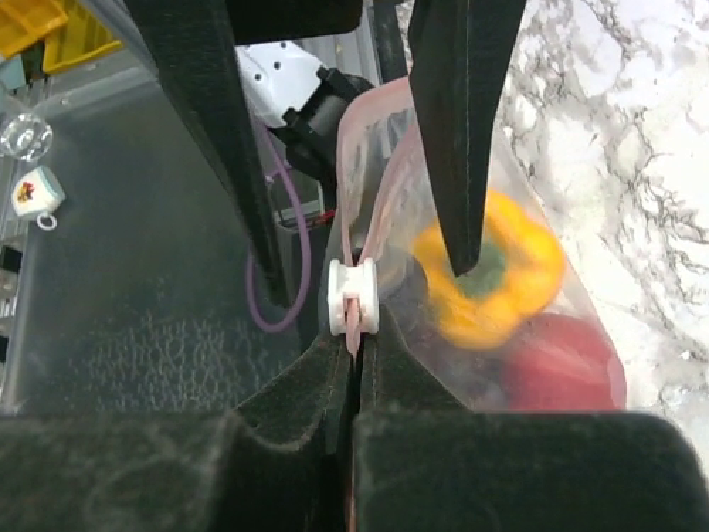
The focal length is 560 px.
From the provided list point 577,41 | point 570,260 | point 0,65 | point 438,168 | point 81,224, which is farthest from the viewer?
point 0,65

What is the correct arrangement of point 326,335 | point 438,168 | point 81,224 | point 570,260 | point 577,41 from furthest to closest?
point 81,224 > point 577,41 > point 570,260 > point 438,168 > point 326,335

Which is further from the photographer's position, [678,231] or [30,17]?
[30,17]

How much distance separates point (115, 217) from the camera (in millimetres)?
717

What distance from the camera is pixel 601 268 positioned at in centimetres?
47.9

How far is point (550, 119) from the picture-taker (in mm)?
548

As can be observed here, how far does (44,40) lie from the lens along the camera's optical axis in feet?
6.70

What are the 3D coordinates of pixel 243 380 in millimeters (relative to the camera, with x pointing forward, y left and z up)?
(568, 110, -114)

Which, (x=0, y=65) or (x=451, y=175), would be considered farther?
(x=0, y=65)

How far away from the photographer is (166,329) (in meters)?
0.63

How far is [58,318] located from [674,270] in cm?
67.3

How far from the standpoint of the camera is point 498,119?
0.57m

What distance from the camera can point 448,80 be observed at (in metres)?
0.12

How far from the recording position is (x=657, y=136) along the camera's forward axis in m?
0.50

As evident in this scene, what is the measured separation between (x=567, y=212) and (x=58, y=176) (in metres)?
0.68

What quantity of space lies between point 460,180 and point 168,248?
587mm

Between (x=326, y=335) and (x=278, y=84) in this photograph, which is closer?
(x=326, y=335)

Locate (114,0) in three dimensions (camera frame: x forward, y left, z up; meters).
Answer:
(0.672, 0.290, 0.321)

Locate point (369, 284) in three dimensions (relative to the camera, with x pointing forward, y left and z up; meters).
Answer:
(0.122, -0.003, -0.004)

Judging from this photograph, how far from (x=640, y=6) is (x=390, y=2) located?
0.30 m

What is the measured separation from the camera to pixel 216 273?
0.63 meters

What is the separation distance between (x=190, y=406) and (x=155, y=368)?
2.62 inches
